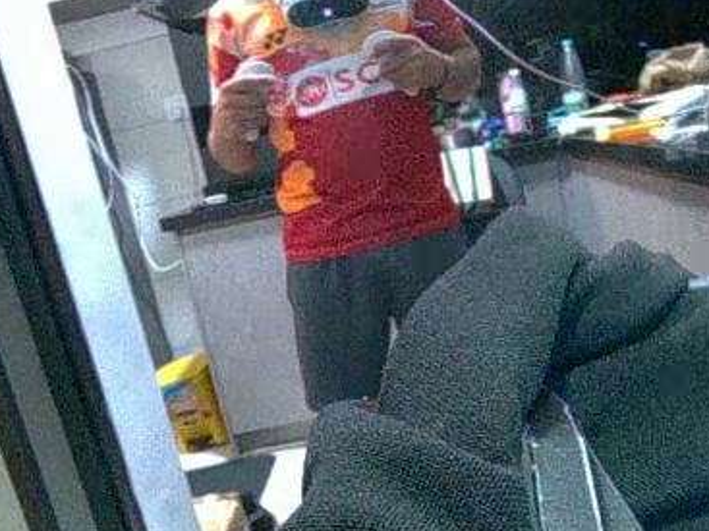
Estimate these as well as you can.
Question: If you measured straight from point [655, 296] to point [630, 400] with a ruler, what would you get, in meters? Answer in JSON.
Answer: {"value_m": 0.016}

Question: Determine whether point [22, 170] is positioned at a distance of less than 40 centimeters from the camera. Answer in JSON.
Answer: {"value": false}

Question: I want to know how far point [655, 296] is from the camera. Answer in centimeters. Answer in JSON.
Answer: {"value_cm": 11.5}

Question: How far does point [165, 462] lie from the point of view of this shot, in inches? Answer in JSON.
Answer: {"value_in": 48.5}

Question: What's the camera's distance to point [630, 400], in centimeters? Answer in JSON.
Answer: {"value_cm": 11.0}

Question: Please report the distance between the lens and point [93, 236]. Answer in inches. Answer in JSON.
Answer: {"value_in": 45.6}

